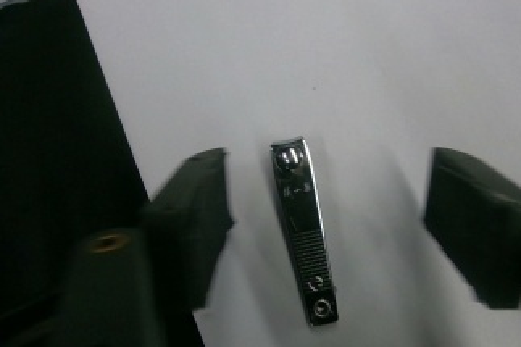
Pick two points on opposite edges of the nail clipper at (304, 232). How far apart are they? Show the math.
Physical size: about 1.3 cm
Endpoints: (284, 236), (322, 229)
Size in pixels = sqrt((322 - 284)^2 + (236 - 229)^2) = 39 px
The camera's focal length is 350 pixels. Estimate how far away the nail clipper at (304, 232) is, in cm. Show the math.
Distance from the camera = focal length * physical size / size in pixels = 350 * 1.3 / 39 = 11.7 cm
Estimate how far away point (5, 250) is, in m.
0.202
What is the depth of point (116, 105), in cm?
13.1
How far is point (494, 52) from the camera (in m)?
0.126
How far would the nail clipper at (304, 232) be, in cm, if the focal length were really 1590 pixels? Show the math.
Distance from the camera = focal length * physical size / size in pixels = 1590 * 1.3 / 39 = 53.0 cm
